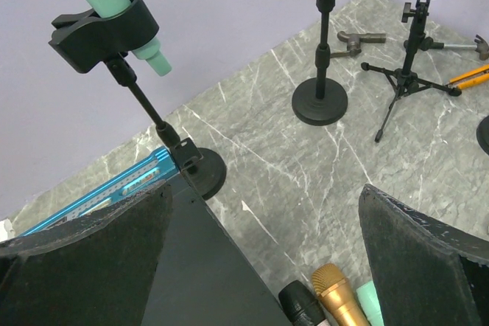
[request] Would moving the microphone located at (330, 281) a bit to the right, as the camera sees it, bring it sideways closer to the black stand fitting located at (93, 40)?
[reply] no
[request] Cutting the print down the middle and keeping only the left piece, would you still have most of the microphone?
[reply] no
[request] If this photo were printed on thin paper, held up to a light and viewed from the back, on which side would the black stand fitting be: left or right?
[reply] right
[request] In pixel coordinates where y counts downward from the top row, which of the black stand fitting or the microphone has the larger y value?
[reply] the microphone
